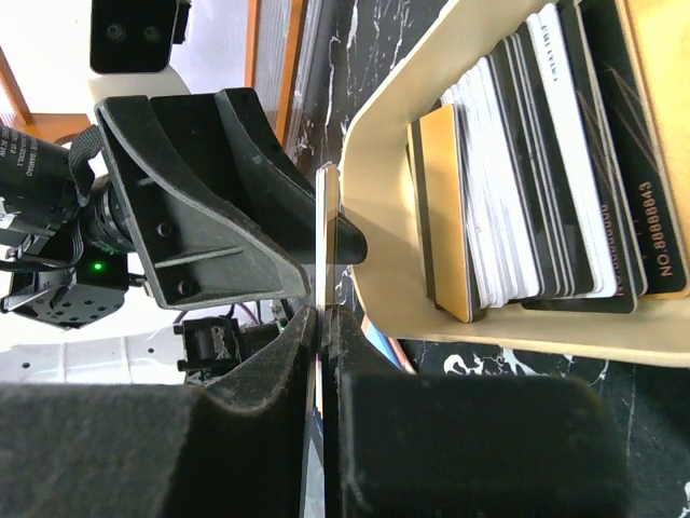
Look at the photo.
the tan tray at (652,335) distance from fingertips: 9.5 centimetres
